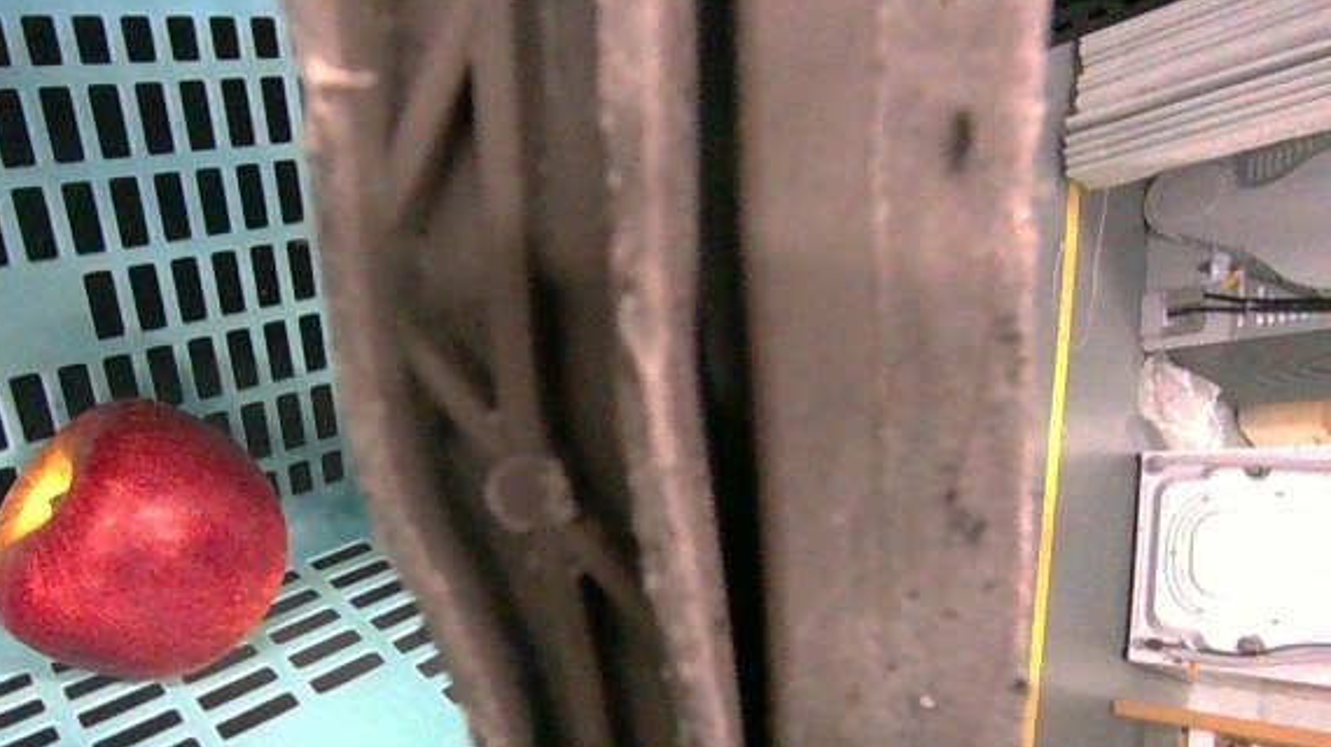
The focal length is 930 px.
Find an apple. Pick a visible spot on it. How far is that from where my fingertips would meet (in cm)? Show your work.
Where the fingertips would meet: at (664, 646), depth ≈ 10.2 cm
Apple: at (136, 540), depth ≈ 23.7 cm
Forward = object depth − fingertip depth = 23.7 − 10.2 = 13.5 cm
Right of the fingertips ≈ -12.3 cm
Down from the fingertips ≈ 0.2 cm
Straight-line distance = √(forward² + right² + down²) = √(13.5² + (-12.3)² + 0.2²) = 18.3 cm
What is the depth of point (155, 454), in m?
0.244
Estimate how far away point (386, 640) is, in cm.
28.5
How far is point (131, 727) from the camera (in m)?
0.249
